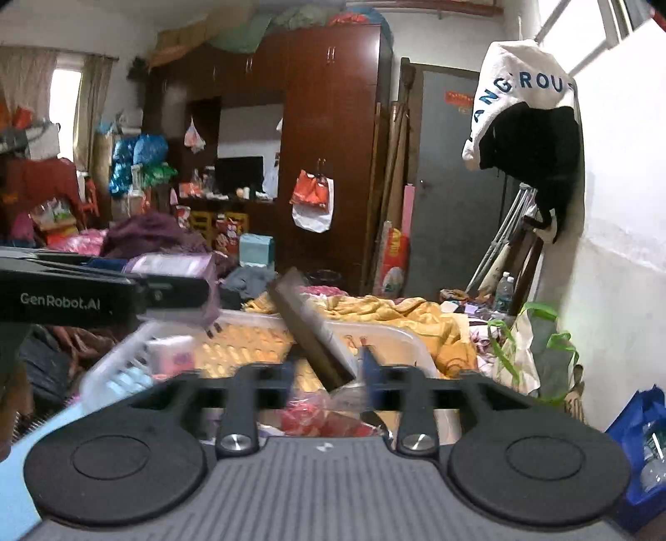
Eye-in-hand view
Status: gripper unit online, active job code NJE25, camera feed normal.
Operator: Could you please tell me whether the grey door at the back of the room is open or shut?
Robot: It appears shut.
Operator: Depth reading at the basket located at [400, 337]?
Robot: 1.0 ft
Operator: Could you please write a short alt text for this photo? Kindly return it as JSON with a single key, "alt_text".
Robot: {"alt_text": "A robot gripper in front of a plastic basket in a cluttered room with a tall dark wooden cabinet"}
Operator: Say whether the point at [319, 283] is located less than 10 ft from the camera that shot this. True or false?
Robot: True
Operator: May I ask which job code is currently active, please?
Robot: The active job code is NJE25.
Operator: What's the z-distance of the point at [389, 315] from the camera?
Robot: 3.8 ft
Operator: Which is at less depth: the point at [286, 207] or the point at [241, 142]?
Robot: The point at [286, 207]
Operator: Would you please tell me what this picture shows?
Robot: The picture shows a cluttered room seen from behind a black and grey gripper, with a pale plastic basket of items, piles of fabric, a large dark brown cabinet and a grey door.
